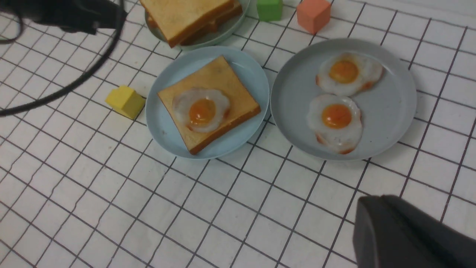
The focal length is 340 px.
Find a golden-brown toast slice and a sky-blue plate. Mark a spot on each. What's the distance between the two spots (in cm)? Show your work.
Golden-brown toast slice: at (215, 77), depth ≈ 49.8 cm
Sky-blue plate: at (247, 68), depth ≈ 51.1 cm
Offset across the image ≈ 4.9 cm
Depth offset = 51.1 - 49.8 = 1.3 cm
Distance = √(offset across the image² + depth offset²) = √(4.9² + 1.3²) = 5.1 cm
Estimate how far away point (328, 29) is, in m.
0.513
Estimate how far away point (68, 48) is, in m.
0.617
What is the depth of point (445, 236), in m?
0.086
